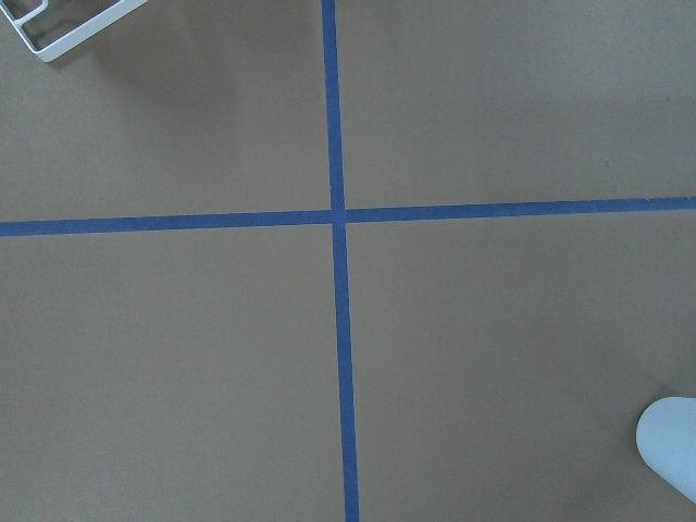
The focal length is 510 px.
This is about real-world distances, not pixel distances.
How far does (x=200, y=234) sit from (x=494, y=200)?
21.6 centimetres

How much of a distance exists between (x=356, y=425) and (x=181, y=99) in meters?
0.267

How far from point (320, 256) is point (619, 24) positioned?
11.44 inches

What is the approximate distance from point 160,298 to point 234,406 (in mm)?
92

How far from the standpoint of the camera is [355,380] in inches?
14.29

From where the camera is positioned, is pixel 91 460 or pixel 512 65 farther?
pixel 512 65

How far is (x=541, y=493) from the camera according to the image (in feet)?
1.202

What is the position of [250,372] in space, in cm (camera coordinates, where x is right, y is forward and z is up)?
(-6.9, 35.9, -7.7)

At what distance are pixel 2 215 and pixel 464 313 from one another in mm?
336

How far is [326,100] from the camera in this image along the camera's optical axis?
371 millimetres

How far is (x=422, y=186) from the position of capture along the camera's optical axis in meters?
0.372

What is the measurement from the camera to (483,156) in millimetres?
376

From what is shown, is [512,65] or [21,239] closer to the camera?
[21,239]

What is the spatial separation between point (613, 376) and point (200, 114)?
14.11 inches

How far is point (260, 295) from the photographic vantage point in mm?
362

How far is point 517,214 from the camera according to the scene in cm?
37.5

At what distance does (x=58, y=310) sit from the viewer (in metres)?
0.354

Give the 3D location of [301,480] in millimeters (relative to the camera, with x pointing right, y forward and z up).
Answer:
(-33, 358, -153)

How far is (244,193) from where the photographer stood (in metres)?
0.365

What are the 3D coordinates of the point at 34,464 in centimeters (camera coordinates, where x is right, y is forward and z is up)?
(-21.8, 34.9, -13.9)
